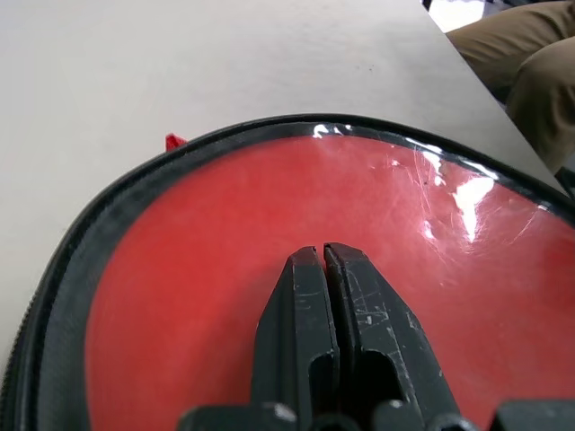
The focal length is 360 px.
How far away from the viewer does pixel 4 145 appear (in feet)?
0.53

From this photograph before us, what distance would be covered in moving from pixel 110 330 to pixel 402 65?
0.23m

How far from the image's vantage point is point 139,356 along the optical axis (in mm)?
90

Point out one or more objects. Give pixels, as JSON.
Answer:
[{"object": "small red zip tag", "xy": [173, 140]}]

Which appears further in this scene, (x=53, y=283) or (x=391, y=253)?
(x=391, y=253)

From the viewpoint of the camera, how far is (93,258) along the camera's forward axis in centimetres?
10.5

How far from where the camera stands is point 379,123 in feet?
0.55

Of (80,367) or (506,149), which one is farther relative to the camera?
(506,149)

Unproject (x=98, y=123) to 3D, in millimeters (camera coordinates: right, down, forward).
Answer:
(-95, -47, 174)

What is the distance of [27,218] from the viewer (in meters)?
0.13

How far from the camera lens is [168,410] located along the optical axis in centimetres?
8.3

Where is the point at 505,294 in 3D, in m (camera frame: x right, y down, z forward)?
(0.072, 0.025, 0.117)

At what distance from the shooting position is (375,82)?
0.22m

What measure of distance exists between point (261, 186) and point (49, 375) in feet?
0.29

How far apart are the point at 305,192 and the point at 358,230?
1.01 inches

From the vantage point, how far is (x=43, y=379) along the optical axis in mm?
80

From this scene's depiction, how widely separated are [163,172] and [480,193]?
13.0 cm

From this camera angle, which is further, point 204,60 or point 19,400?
point 204,60
